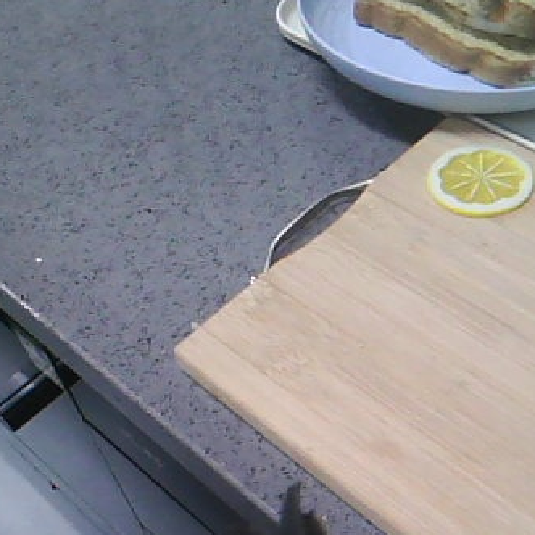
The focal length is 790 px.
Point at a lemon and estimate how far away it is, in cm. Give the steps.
Pixel: (476, 179)
Edges: (427, 181), (532, 181)
Apparent size = 532 - 427 = 105 px
Actual size ≈ 5.7 cm
Distance from the camera = focal length * actual size / apparent size = 790 * 5.7 / 105 = 42.9 cm
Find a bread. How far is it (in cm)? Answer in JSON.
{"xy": [503, 62], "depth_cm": 48.3}
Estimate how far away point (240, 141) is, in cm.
52.3
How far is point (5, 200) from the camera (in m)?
0.509
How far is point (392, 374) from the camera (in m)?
0.385
